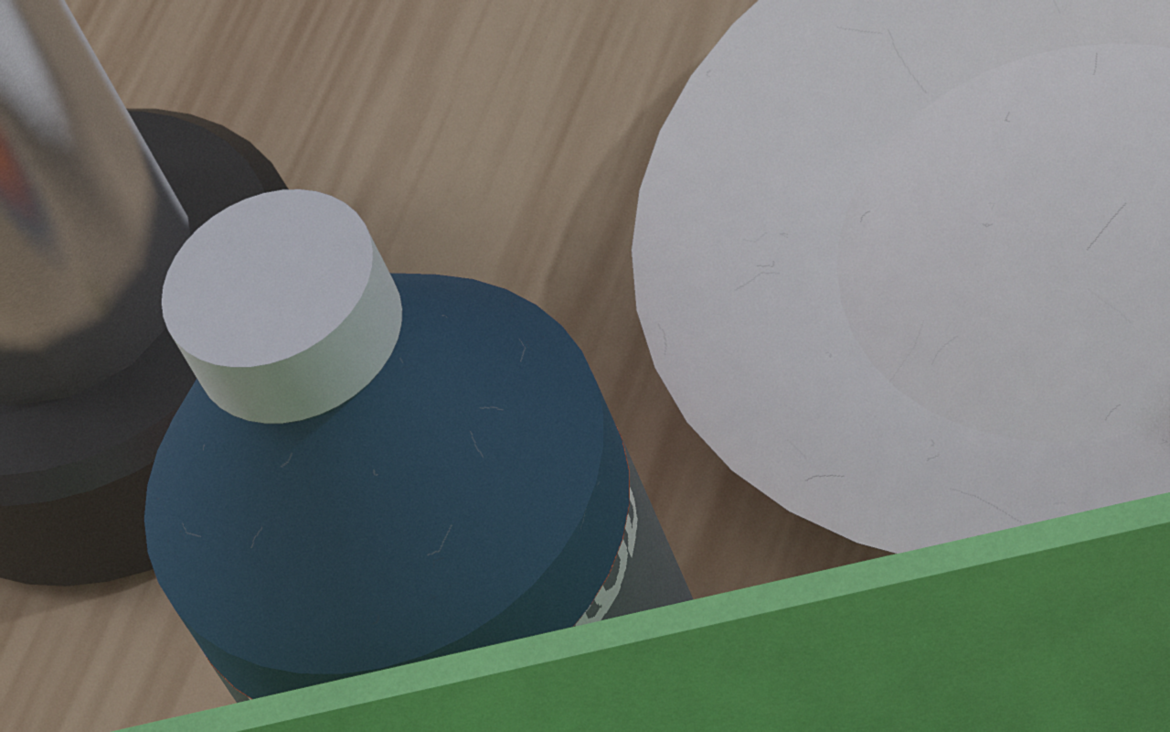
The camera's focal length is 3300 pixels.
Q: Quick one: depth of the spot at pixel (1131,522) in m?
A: Roughly 0.420 m.
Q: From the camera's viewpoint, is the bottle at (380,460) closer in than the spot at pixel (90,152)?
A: Yes.
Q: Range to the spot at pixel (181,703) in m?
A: Roughly 0.593 m.
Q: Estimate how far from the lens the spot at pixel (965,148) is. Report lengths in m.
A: Roughly 0.616 m.
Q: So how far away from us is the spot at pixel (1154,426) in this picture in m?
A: Roughly 0.568 m.
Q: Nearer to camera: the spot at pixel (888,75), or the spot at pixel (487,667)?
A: The spot at pixel (487,667).
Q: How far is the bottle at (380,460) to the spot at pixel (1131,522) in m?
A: Roughly 0.102 m.
